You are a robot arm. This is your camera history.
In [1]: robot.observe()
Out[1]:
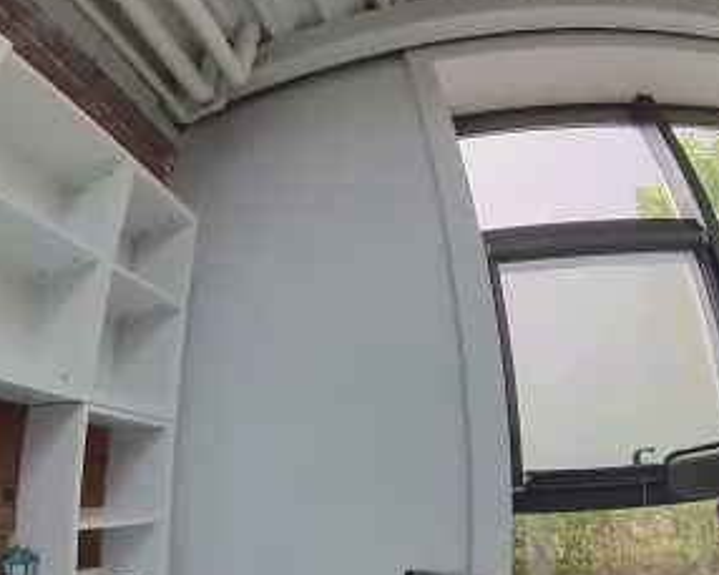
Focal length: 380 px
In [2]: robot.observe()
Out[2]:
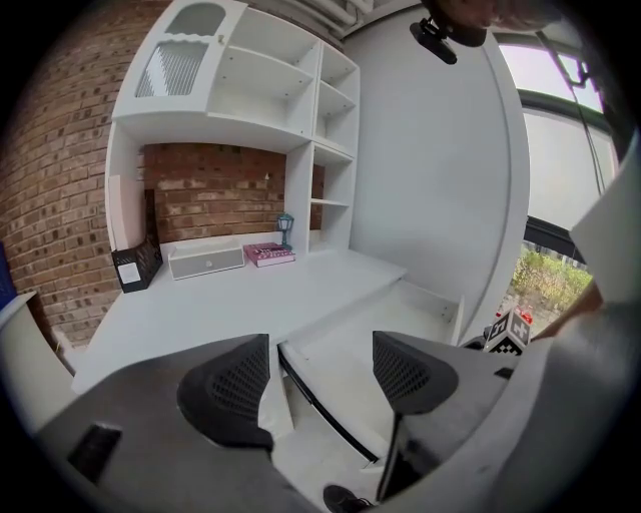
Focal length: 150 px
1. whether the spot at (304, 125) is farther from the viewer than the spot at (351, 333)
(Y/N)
Y
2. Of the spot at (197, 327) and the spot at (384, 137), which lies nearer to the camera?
the spot at (197, 327)
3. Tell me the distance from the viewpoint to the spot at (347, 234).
2.8 ft
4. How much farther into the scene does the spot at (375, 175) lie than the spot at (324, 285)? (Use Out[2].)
1.2 ft
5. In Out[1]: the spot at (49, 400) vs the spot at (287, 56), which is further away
the spot at (287, 56)
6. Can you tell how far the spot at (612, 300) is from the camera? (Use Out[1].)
4.2 ft
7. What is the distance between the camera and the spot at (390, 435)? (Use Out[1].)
3.0 ft
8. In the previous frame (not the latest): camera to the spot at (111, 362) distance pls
3.1 ft
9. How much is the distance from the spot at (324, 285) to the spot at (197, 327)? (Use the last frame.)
1.1 ft
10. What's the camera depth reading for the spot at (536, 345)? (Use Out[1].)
4.1 ft
